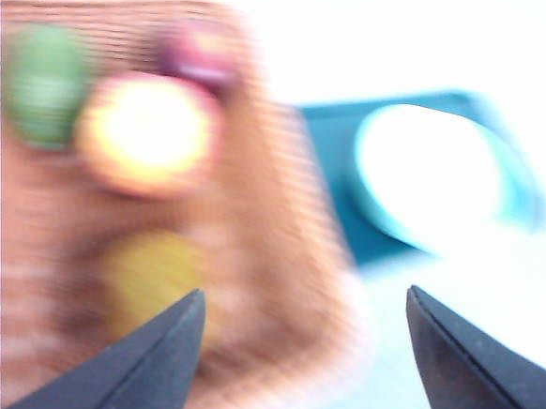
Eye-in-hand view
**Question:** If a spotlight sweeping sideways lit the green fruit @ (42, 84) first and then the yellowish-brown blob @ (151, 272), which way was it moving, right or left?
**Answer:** right

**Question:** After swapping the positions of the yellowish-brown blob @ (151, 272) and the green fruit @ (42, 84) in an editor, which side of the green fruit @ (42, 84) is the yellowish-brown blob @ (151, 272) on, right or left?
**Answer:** left

